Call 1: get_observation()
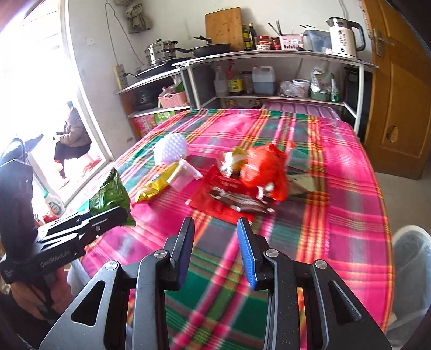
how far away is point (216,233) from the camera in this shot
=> Approximately 18.5 centimetres.
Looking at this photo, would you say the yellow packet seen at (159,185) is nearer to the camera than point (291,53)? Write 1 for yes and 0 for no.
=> 1
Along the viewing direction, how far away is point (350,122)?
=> Approximately 76.0 centimetres.
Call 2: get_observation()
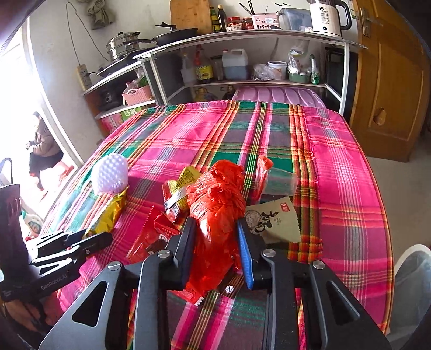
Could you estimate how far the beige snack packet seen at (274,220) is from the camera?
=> Approximately 13.8 centimetres.
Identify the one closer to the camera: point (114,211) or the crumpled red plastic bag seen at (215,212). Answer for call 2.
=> The crumpled red plastic bag seen at (215,212).
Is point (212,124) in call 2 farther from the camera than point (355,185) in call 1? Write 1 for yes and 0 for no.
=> 1
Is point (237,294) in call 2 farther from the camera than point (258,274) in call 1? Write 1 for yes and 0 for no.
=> 1
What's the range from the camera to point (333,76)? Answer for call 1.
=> Approximately 71.2 centimetres.
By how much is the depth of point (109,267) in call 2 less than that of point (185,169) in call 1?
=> 19.9 centimetres.
